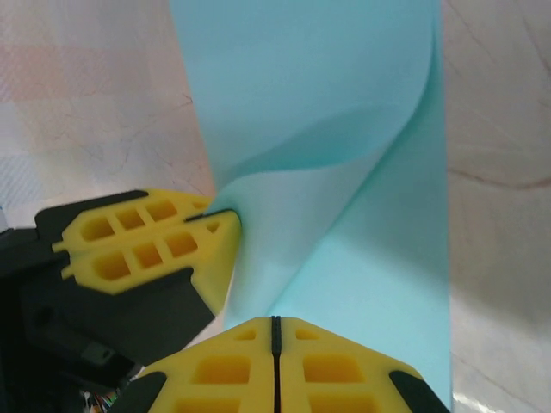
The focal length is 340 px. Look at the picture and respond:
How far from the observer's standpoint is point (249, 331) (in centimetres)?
8.1

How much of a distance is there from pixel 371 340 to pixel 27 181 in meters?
0.412

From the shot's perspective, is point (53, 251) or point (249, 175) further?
point (249, 175)

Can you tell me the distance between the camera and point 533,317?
8.4 centimetres

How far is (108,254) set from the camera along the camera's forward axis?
111 millimetres

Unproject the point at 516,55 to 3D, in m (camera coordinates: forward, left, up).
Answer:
(0.071, -0.052, 0.032)

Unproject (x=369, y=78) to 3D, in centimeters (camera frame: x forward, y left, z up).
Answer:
(9.2, -2.7, 3.5)

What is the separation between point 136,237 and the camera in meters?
0.119

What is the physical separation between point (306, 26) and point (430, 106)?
0.044 m

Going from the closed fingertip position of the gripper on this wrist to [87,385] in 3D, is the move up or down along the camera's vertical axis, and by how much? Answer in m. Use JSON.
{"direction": "down", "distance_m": 0.027}

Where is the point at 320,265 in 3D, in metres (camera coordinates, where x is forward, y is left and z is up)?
(0.126, -0.018, -0.021)

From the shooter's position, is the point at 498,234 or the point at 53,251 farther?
the point at 53,251

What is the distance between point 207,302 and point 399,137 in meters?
0.085

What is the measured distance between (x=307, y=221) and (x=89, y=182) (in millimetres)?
200

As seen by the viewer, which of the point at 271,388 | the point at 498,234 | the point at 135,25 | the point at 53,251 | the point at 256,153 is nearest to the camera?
the point at 271,388

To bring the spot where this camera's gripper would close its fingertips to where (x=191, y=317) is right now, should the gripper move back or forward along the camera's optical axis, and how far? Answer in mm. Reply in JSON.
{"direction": "forward", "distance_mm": 30}

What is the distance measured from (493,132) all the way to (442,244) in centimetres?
3.2

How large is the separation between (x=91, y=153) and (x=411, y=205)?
0.715 feet

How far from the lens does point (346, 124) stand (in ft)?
0.332

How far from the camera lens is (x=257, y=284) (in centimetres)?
14.5

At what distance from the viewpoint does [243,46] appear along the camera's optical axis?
0.118 meters

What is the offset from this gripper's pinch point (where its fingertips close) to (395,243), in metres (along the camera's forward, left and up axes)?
(0.010, -0.036, 0.024)

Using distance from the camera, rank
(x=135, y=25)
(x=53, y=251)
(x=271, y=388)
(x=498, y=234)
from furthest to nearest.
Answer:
1. (x=135, y=25)
2. (x=53, y=251)
3. (x=498, y=234)
4. (x=271, y=388)

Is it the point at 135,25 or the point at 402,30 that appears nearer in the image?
the point at 402,30

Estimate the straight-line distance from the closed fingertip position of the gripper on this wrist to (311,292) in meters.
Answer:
0.043

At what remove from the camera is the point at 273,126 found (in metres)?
0.120

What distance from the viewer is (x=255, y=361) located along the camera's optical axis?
0.067 metres
